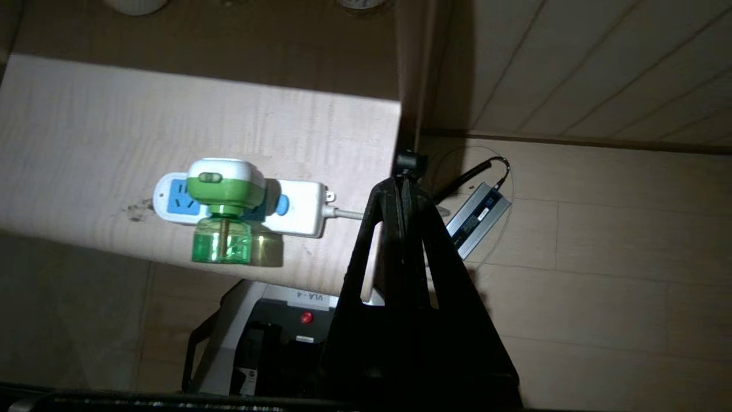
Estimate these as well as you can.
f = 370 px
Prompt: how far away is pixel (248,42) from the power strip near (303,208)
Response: ~8.1 inches

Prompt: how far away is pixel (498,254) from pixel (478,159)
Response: ~11.6 inches

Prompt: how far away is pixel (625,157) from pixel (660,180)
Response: ~4.6 inches

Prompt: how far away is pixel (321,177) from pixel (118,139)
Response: ~9.8 inches

